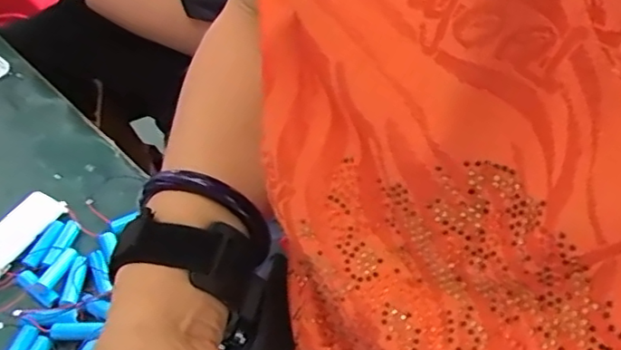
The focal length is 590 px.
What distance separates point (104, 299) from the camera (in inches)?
19.96

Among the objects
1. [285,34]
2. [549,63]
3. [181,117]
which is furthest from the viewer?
[181,117]

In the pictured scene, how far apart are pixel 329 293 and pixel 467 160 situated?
0.070 m

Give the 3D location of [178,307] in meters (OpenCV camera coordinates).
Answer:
(-0.055, 0.056, 0.251)

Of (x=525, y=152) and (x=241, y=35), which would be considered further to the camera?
(x=241, y=35)

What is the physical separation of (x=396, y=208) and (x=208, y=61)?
187 millimetres

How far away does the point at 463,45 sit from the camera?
0.165 meters

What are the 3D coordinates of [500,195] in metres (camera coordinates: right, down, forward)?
(0.057, 0.006, 0.177)

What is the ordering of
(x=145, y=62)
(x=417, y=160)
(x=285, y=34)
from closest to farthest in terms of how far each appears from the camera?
(x=417, y=160) < (x=285, y=34) < (x=145, y=62)

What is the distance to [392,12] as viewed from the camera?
18.4cm

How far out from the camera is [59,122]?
2.246 ft

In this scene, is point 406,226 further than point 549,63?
Yes

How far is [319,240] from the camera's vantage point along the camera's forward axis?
0.698 ft

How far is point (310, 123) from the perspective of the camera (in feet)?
0.698

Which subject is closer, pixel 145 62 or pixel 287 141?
pixel 287 141

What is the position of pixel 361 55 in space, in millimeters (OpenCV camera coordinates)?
(17, -39, 189)

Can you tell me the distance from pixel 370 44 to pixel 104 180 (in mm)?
474

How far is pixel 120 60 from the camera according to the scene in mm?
975

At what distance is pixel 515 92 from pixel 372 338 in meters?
0.095

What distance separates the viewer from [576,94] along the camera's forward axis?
0.497 ft

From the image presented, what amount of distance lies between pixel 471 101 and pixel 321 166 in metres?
0.063

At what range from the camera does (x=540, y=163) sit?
165 millimetres

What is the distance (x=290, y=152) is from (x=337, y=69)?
3.8 centimetres
